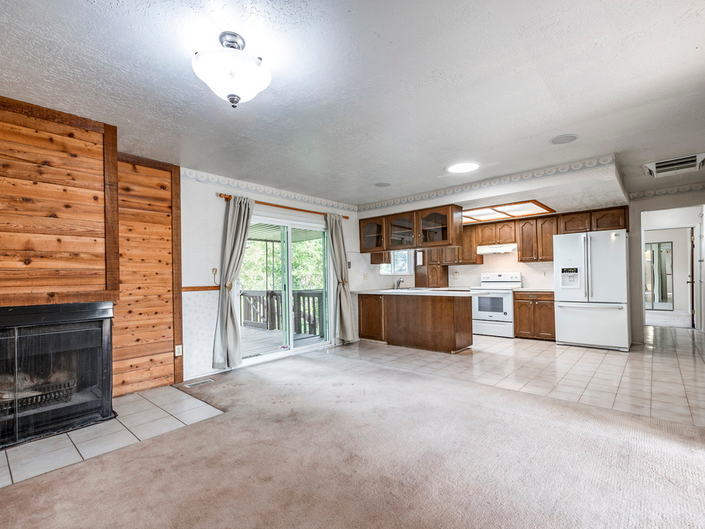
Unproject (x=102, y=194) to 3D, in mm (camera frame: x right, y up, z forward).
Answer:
(-2031, 566, 2920)

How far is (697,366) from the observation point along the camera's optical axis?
3952 mm

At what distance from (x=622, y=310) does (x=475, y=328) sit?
90.1 inches

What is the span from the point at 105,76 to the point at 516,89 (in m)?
2.64

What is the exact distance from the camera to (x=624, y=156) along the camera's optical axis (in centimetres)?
364

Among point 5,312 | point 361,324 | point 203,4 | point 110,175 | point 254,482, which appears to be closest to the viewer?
point 203,4

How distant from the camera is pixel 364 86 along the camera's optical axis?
2.29 metres

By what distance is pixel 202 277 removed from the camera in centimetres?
418

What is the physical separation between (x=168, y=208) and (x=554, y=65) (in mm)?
3784

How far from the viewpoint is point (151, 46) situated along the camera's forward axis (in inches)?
74.7

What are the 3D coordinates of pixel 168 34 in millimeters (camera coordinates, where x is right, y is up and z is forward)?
(-927, 1161, 1799)

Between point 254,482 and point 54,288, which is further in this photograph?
point 54,288

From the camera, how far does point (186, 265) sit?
4062 millimetres

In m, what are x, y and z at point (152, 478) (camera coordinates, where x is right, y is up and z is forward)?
(-1.16, -1.24, 2.07)

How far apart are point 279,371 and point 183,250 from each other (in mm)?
1799

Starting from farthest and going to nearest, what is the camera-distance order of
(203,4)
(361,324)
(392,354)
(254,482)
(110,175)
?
(361,324), (392,354), (110,175), (254,482), (203,4)

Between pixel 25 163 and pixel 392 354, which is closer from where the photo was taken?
pixel 25 163

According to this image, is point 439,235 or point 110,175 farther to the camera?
point 439,235

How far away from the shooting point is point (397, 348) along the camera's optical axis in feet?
17.9

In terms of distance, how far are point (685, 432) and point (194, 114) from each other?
425 cm

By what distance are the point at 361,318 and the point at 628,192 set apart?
4676 millimetres

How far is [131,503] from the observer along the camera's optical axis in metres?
1.85

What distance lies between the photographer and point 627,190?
5.05 meters
